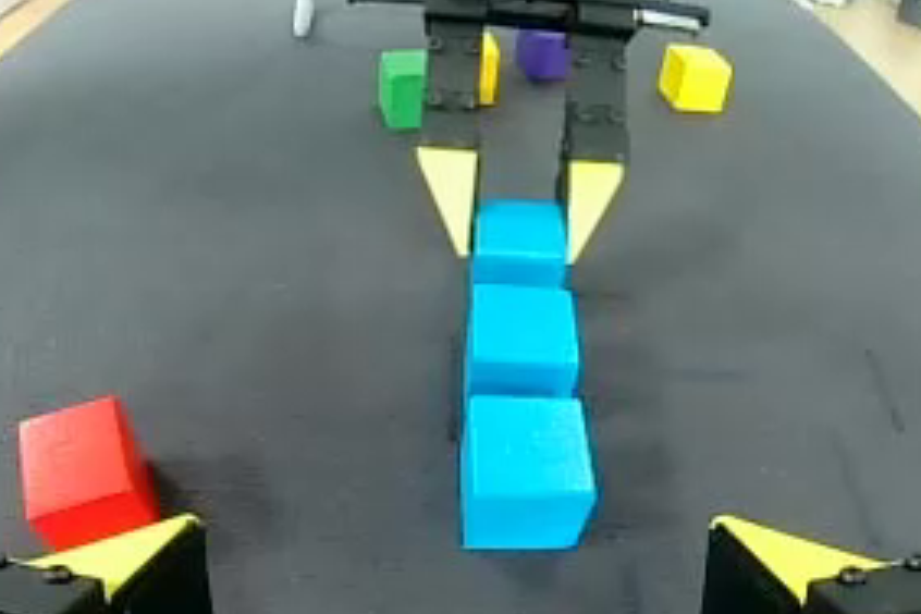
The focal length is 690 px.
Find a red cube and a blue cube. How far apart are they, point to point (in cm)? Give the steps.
Red cube: pixel (80, 458), depth ≈ 14.3 cm
Blue cube: pixel (530, 491), depth ≈ 15.7 cm
Gap across the image ≈ 10.9 cm
Depth gap = 15.7 - 14.3 = 1.4 cm
Distance = √(gap across the image² + depth gap²) = √(10.9² + 1.4²) = 11.0 cm
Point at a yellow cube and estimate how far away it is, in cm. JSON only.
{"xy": [697, 73], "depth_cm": 37.1}
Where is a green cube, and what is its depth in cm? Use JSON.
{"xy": [406, 63], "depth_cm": 32.2}
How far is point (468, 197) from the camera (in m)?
0.23
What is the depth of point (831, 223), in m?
0.31
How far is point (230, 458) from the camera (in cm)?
18.5
